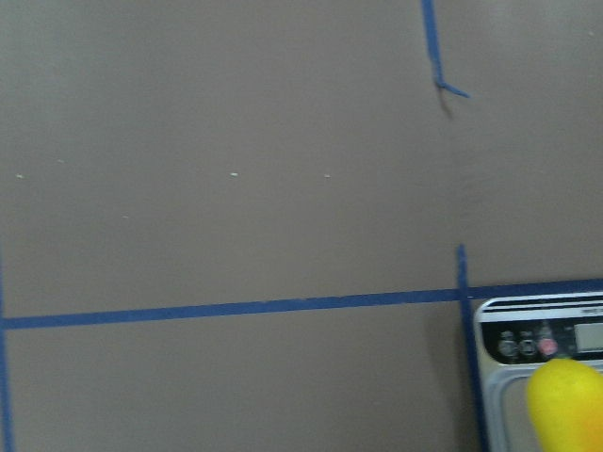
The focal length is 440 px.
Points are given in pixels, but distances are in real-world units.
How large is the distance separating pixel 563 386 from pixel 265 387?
22.2 cm

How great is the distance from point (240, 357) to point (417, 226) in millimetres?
188

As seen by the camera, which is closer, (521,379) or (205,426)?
(521,379)

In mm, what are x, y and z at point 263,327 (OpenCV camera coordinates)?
(-33, 85, 374)

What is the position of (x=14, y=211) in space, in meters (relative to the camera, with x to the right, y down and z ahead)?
(-0.260, -0.015, 0.396)

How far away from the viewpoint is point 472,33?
37.9 cm

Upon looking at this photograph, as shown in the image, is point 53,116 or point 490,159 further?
point 53,116

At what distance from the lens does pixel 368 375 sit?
0.366 meters

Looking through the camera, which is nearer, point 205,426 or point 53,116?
point 205,426

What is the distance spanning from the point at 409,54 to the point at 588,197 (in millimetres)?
193

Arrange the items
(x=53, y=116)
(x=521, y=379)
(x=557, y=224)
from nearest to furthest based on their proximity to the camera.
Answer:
(x=521, y=379) < (x=557, y=224) < (x=53, y=116)

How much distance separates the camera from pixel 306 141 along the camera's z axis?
38.3cm

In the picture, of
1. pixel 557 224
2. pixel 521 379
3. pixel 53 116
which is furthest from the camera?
pixel 53 116

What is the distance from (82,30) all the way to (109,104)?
0.077 m

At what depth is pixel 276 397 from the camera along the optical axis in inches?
14.56

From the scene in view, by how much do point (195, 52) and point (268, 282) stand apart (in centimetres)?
21.7

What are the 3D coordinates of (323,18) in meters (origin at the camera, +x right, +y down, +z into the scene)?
(0.020, -0.186, 0.389)

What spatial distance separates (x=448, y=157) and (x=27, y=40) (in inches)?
15.71

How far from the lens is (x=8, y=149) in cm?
40.0

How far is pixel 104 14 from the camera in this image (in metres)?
0.403

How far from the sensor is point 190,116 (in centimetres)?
39.1

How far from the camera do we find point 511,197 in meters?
0.368

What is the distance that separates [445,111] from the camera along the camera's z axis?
37.6cm
